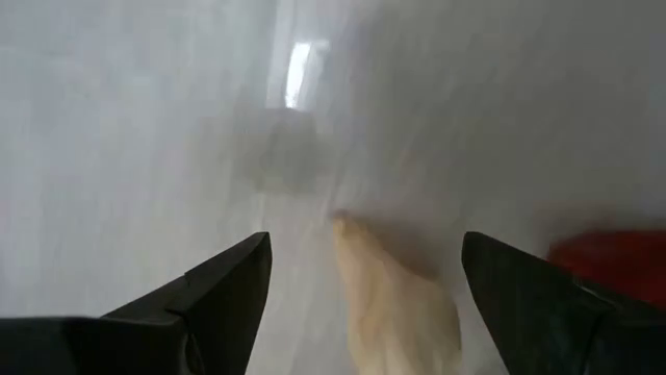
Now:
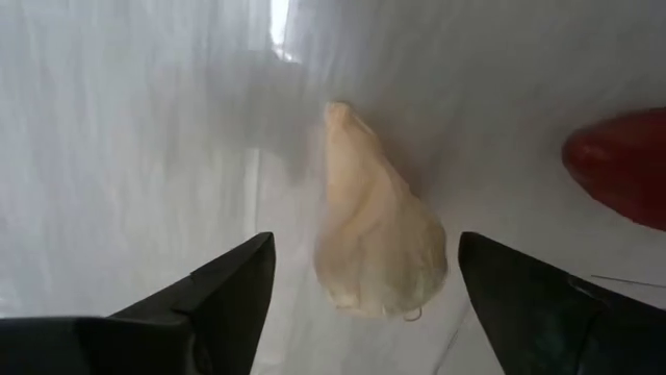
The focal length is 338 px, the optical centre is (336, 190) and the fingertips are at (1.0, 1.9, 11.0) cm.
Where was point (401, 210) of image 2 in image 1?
[401, 290]
